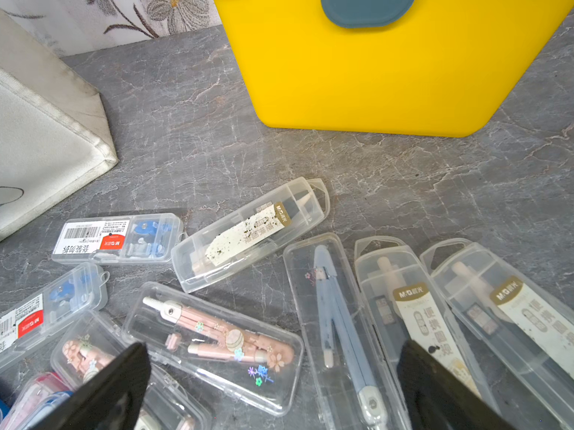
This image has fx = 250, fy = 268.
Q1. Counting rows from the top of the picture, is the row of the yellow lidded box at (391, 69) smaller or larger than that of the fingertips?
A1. The row number is smaller for the yellow lidded box at (391, 69).

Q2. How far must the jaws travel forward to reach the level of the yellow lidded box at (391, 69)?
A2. About 132 millimeters along the axis.

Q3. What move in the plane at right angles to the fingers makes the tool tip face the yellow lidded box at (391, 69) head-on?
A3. The move is 81 millimeters right and 95 millimeters up.

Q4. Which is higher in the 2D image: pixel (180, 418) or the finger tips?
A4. The finger tips are higher in the 2D image.

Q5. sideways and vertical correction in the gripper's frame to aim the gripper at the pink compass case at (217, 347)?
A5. To center the pink compass case at (217, 347) on the tool axis, the gripper moves 39 millimeters left and 73 millimeters down.

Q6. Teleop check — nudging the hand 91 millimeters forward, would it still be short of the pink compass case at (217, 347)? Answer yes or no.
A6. No

